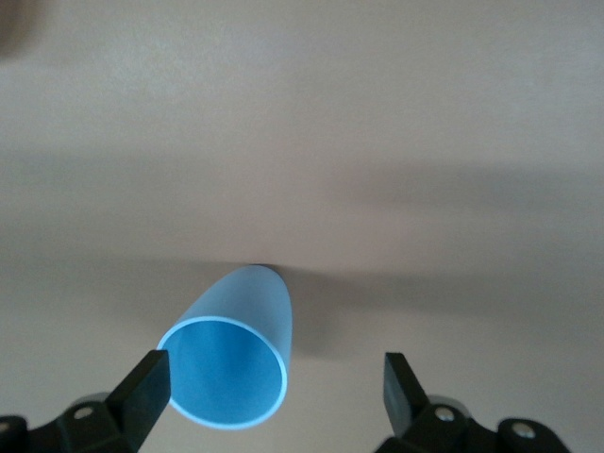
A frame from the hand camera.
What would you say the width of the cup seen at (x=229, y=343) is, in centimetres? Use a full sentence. The cup seen at (x=229, y=343) is approximately 7.5 centimetres in width.
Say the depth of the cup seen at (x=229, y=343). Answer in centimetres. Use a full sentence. From where the picture was taken, the cup seen at (x=229, y=343) is about 27.5 centimetres away.
